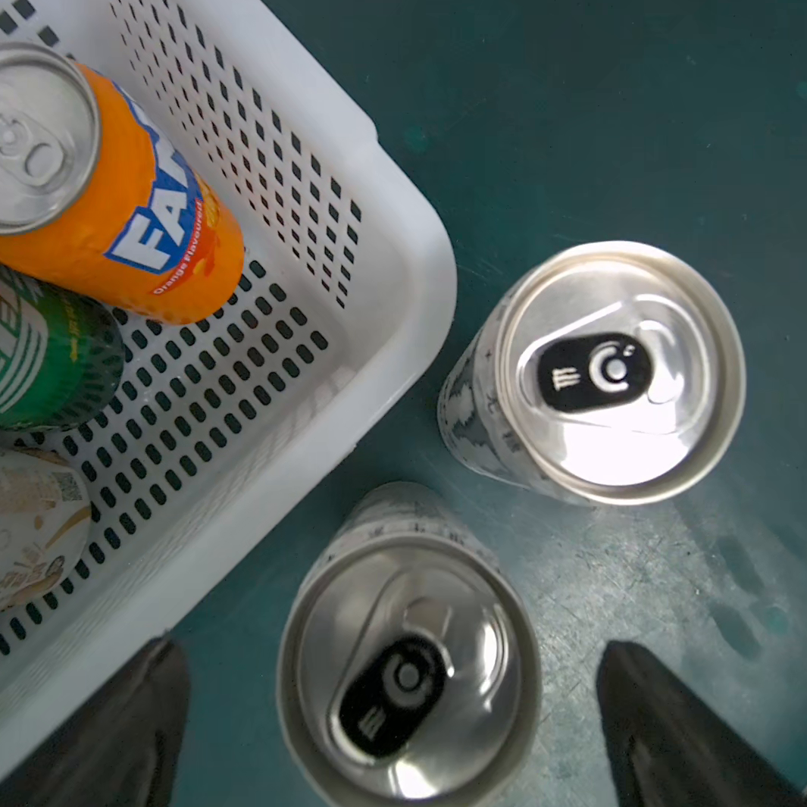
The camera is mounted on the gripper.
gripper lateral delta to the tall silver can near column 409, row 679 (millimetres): right 3
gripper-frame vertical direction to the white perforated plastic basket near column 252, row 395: down
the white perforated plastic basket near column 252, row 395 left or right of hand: left
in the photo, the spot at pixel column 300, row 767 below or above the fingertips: below
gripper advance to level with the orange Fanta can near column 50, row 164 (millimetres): 94
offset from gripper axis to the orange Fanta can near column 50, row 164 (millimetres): left 98, up 74
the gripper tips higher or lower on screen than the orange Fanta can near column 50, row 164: lower
